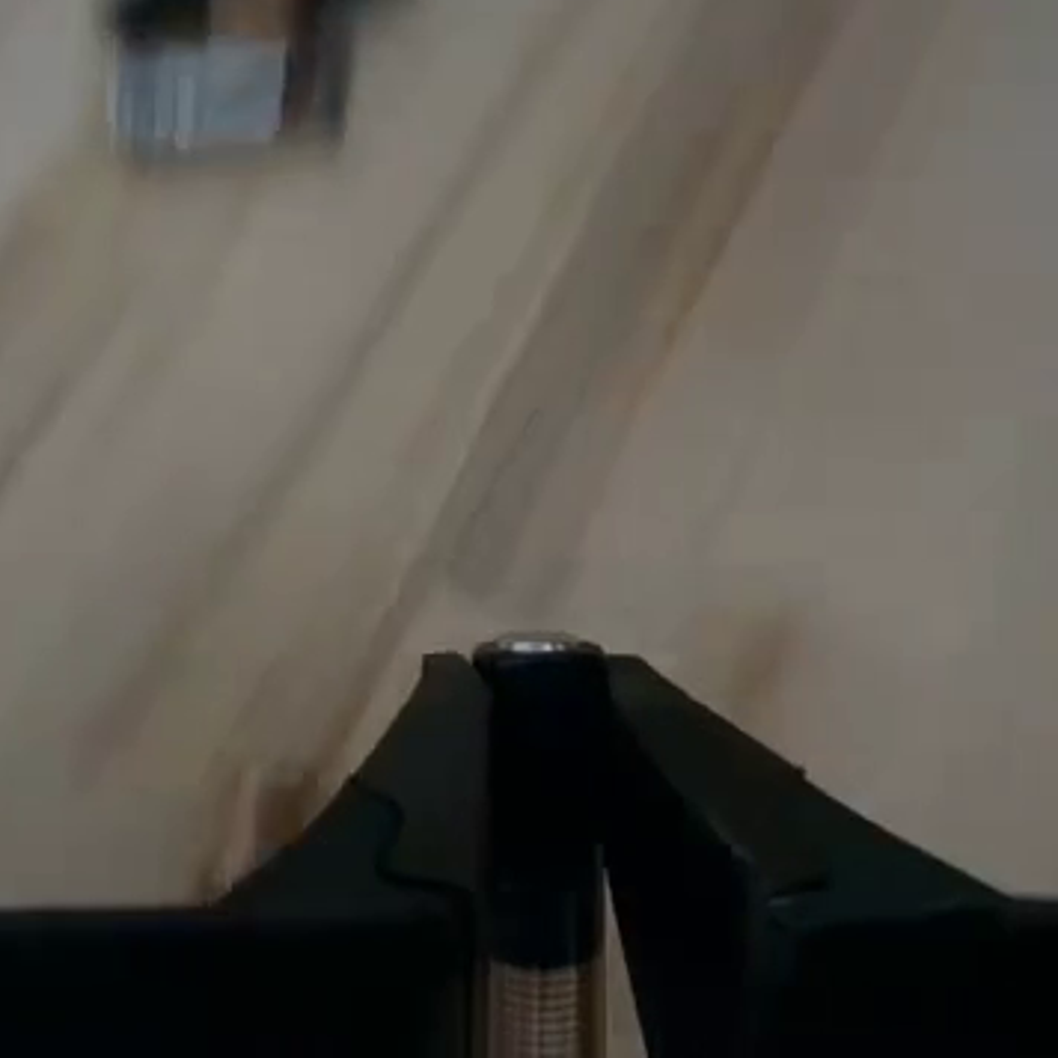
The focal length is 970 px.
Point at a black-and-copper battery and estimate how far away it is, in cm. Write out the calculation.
Position in the image: (230, 63)
Opposite edges: (111, 74), (349, 74)
Span in pixels = 349 - 111 = 238 px
True span ≈ 4.4 cm
Depth = focal length × true span / span in pixels = 970 × 4.4 / 238 = 17.9 cm
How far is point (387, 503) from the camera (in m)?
0.169
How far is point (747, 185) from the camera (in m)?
0.190
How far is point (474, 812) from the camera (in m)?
0.069
